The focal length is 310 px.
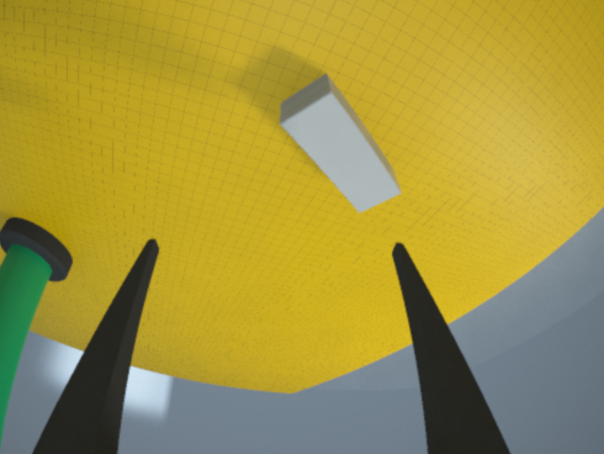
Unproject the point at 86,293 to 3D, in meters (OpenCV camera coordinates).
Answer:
(-0.270, 0.090, 0.325)

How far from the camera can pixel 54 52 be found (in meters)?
0.11

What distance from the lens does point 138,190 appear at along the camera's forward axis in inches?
7.52

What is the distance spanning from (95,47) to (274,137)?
0.357 feet

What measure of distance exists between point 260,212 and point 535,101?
19.4 cm

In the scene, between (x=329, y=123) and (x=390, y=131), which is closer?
(x=329, y=123)

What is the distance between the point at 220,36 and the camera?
118mm

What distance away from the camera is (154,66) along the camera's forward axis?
12.6 cm

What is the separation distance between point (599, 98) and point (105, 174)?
34.5 cm

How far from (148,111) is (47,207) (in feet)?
0.50

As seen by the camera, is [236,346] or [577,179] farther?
[236,346]

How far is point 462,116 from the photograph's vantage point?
0.15 meters

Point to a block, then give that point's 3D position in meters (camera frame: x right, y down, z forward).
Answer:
(339,143), at (0.018, -0.039, 0.142)

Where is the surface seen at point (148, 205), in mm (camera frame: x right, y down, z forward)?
(-109, -14, 203)

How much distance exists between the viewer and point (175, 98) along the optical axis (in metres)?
0.14

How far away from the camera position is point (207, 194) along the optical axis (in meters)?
0.20

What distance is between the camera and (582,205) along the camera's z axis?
21.5cm

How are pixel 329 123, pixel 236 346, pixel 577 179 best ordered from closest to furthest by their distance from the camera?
pixel 329 123, pixel 577 179, pixel 236 346
